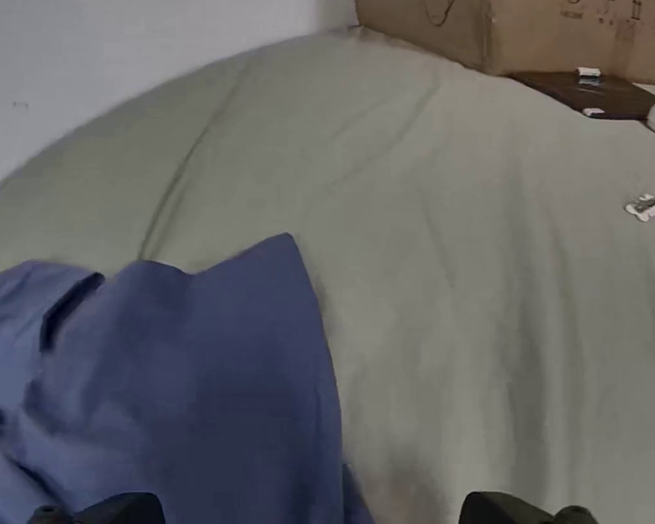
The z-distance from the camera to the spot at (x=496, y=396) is 14.1 cm.
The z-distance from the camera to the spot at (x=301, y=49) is 71.0 cm.
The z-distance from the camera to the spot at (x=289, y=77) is 53.7 cm.
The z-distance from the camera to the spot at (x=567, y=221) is 21.3 cm.
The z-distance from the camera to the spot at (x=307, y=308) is 17.9 cm.
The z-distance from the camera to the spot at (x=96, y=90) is 80.5 cm.
